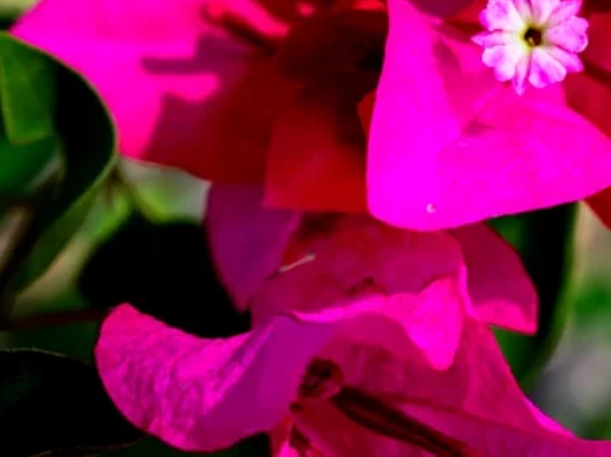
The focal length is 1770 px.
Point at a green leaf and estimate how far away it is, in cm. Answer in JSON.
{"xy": [74, 131], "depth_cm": 13.1}
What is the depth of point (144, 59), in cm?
13.4
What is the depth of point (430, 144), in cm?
11.4
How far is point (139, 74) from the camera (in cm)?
13.4
